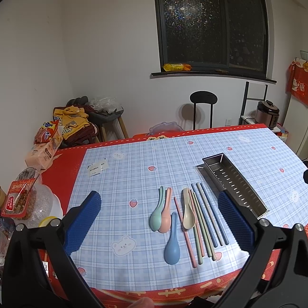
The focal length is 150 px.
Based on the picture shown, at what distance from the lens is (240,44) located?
1.065 meters

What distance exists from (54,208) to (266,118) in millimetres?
1748

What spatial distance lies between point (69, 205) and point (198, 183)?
0.459 metres

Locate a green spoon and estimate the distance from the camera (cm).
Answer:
(156, 214), 38.5 cm

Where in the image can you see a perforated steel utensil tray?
[231,183]

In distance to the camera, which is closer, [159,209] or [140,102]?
[159,209]

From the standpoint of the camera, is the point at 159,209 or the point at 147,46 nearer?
the point at 159,209

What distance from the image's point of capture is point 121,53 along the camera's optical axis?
1009 mm

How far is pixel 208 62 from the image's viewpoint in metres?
1.199

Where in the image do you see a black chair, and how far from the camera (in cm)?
(203,97), 115.3 cm

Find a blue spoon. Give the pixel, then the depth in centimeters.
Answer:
(172, 243), 31.7 centimeters

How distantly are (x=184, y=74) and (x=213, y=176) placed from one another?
1083 millimetres

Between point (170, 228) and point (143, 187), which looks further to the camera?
point (143, 187)

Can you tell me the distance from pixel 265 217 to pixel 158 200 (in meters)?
0.354

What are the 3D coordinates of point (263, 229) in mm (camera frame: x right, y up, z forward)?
(59, -42, 54)

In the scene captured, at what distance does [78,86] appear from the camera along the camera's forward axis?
1.112m

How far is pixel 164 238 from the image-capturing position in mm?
340

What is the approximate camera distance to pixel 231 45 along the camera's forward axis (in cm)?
108.1

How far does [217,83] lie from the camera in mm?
1249

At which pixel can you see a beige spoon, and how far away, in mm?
[187, 214], 385 mm

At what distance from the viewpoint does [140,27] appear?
2.887ft

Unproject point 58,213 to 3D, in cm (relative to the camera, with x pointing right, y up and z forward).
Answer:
(-30.4, -18.7, 36.1)
